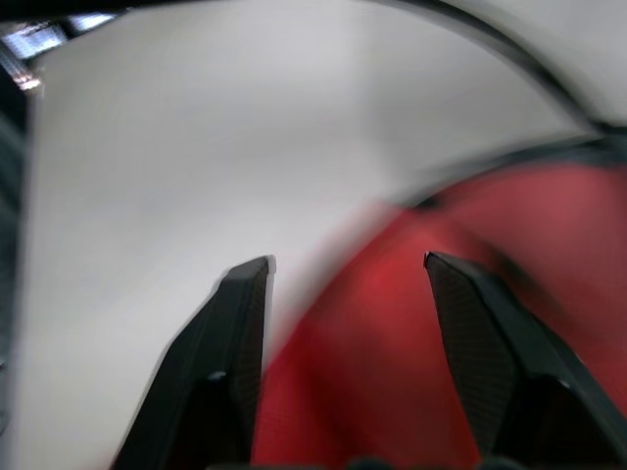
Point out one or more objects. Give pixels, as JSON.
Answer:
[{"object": "red fabric", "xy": [411, 362]}]

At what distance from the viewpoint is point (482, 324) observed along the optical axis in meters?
0.07

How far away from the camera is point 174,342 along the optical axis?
70 mm

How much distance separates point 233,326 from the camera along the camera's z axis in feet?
0.23

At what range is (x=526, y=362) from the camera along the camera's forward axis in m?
0.06

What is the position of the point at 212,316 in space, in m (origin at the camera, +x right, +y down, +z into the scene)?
(-0.018, 0.015, 0.074)

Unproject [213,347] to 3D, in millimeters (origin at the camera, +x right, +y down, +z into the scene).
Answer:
(-16, 19, 67)

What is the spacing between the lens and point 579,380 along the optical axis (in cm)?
6.2

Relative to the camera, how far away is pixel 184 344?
0.07 metres

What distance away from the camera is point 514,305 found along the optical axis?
0.242ft

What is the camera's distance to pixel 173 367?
6.5 cm

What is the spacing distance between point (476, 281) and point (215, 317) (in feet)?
0.18
